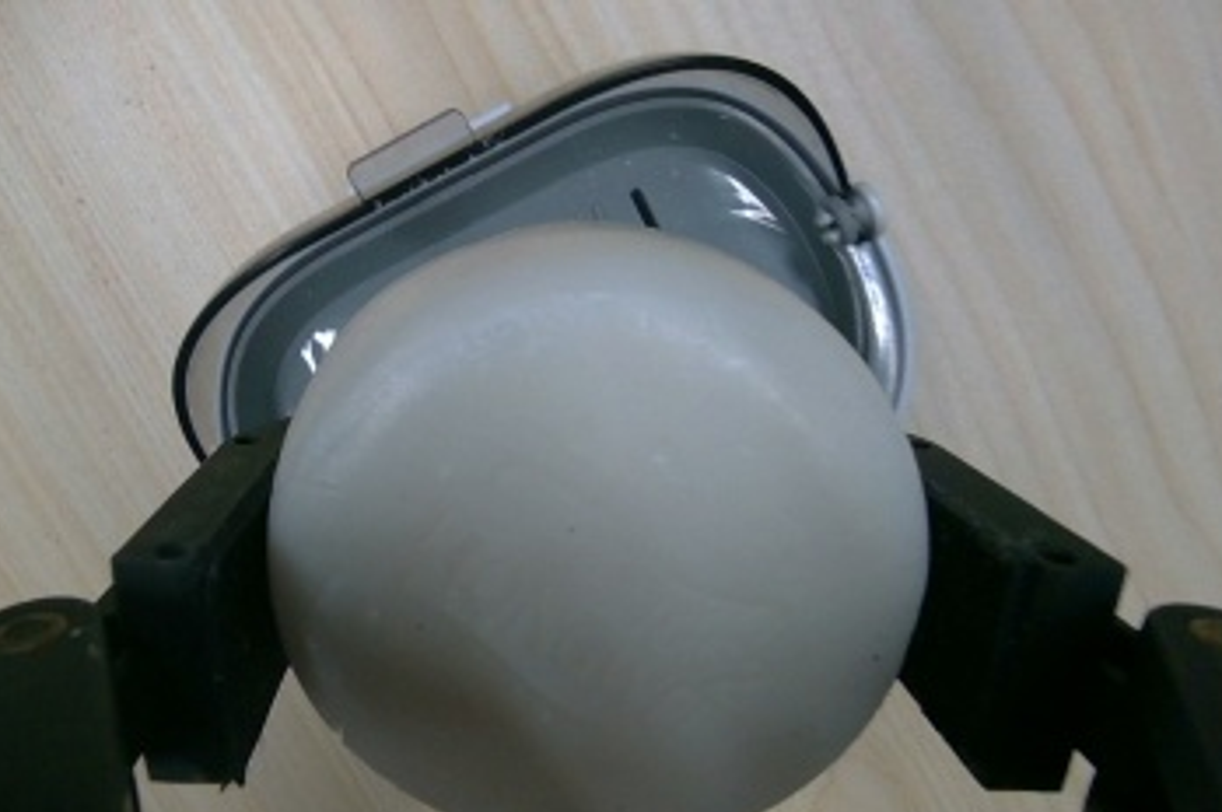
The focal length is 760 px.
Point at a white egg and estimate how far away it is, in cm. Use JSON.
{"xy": [600, 547], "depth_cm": 7.0}
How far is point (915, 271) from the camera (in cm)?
17.7
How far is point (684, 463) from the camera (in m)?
0.068
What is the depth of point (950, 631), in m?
0.076
